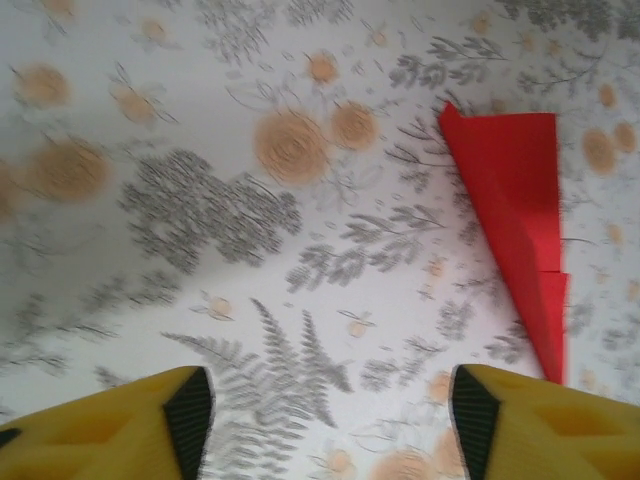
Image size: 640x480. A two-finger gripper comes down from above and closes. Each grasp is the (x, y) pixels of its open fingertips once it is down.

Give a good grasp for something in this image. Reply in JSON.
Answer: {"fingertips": [[477, 245], [567, 233]]}

